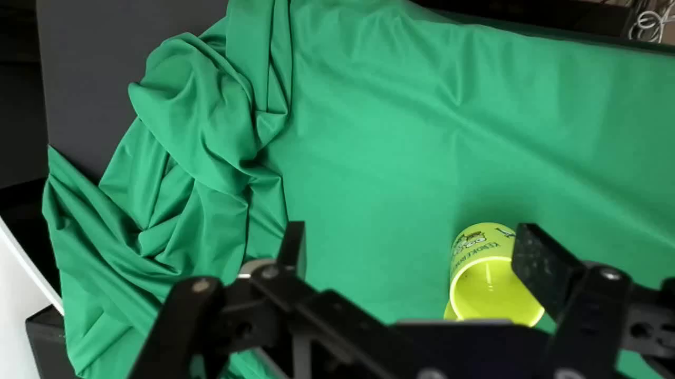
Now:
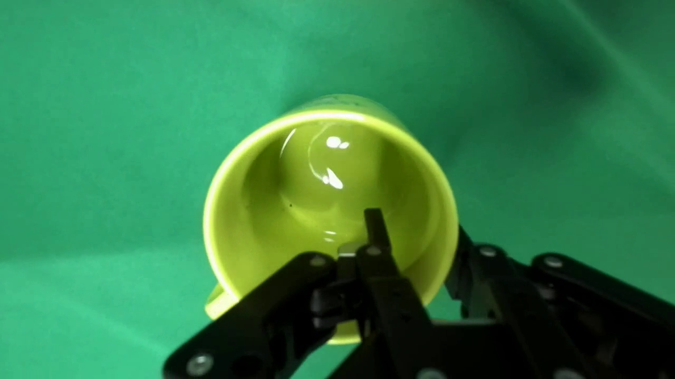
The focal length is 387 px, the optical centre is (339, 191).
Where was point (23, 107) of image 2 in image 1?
[343, 243]
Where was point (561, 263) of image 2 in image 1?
on the gripper
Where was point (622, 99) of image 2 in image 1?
[630, 203]
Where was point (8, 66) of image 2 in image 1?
[337, 228]
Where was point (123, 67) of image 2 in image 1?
[384, 222]
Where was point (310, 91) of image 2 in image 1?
[469, 221]
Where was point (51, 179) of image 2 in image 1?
[354, 271]
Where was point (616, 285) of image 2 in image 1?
on the gripper
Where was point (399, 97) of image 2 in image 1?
[512, 218]
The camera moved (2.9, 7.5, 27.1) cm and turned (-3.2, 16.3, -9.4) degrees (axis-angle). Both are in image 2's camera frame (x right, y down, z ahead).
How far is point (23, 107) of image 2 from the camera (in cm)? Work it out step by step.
Same point in image 1: (343, 243)
Lens distortion: small
Without the rotation = (343, 243) rotated by (3.2, -16.3, 9.4) degrees = (224, 213)
Disparity in x = 224 - 23 = 201 px
Pixels from centre = 224 - 339 = -115 px
Depth = (focal length * move right - pixels from centre * move ahead) / disparity = (387 * 2.9 - (-115) * 27.1) / 201 = (1122.3 - (-3116.5)) / 201 = 4238.8 / 201 = 21.1 cm
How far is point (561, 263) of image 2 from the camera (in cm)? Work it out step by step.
Same point in image 1: it moves with the camera, so can't triangulate
Estimated depth ≈ 11.8 cm
